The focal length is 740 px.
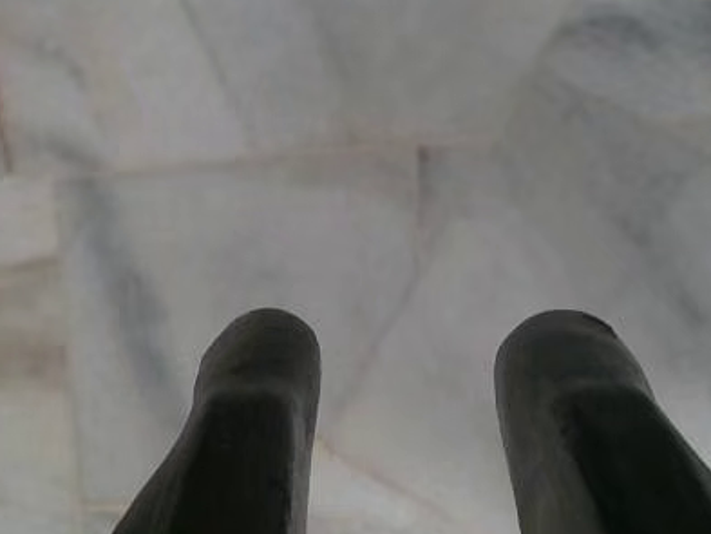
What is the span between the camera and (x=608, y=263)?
0.603 m

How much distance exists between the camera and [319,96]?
0.641 metres

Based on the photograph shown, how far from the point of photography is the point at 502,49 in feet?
2.028

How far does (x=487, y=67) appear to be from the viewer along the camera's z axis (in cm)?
61.9

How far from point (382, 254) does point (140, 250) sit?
0.218m

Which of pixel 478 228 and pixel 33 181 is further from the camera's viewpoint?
pixel 33 181

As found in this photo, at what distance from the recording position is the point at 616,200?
1.978 ft

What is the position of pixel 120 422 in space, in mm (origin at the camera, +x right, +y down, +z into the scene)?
(-214, 142, 665)

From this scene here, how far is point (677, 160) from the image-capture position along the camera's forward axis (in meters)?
0.598

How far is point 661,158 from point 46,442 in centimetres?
59.2

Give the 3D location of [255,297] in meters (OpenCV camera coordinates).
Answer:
(-0.087, 0.027, 0.646)

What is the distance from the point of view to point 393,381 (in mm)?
626

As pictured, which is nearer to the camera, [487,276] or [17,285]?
[487,276]

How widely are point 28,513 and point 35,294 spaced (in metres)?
0.205

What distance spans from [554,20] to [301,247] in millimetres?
278

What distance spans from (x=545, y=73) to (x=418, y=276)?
194 millimetres

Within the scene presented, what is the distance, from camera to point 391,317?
0.627 m

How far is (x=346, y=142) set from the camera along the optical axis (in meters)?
0.636

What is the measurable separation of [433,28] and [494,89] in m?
0.073

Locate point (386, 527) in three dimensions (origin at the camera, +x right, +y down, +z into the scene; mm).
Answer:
(26, 225, 624)
